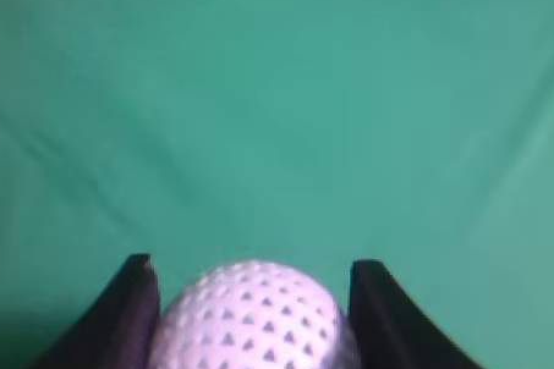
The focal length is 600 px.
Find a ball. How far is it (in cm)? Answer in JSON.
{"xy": [256, 361], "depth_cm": 8.9}
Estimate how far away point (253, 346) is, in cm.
9.1
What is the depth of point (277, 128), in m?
0.306
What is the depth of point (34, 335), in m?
0.292
